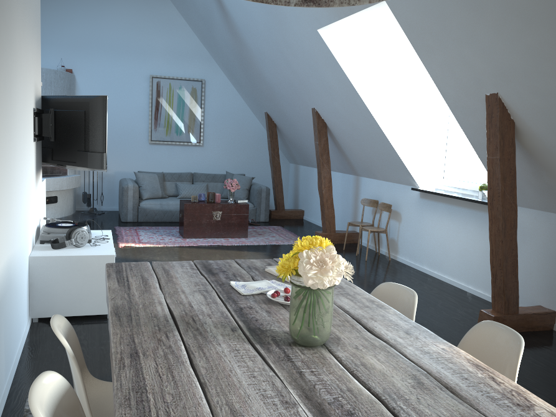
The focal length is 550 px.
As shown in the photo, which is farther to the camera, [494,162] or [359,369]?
[494,162]

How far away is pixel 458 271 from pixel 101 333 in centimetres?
363

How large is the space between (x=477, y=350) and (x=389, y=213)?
474 centimetres

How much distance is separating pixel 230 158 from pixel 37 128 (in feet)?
19.9

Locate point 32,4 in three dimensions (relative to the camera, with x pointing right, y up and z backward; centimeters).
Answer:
(-185, 153, -416)

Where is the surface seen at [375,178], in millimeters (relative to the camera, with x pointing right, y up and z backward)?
(1318, 398, -7444)

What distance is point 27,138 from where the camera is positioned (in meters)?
3.89

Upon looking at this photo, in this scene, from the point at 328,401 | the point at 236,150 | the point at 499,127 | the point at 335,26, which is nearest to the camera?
the point at 328,401

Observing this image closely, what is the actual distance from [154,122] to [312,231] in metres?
3.48

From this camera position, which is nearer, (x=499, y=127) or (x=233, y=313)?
(x=233, y=313)

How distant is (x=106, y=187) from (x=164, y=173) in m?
1.15

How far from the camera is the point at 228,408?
139 centimetres

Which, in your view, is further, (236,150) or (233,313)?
(236,150)

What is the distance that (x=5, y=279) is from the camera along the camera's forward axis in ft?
9.71

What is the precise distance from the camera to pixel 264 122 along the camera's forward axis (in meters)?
10.2

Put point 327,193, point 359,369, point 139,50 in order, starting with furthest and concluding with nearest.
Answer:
point 139,50
point 327,193
point 359,369

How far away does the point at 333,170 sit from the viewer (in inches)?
345

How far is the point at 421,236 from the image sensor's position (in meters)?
6.41

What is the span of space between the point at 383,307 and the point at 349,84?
417 cm

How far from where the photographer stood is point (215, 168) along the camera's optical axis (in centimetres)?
1030

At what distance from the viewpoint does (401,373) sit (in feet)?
5.41

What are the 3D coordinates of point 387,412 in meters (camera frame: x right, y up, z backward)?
(0.28, -0.52, -1.41)

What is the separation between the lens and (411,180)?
256 inches
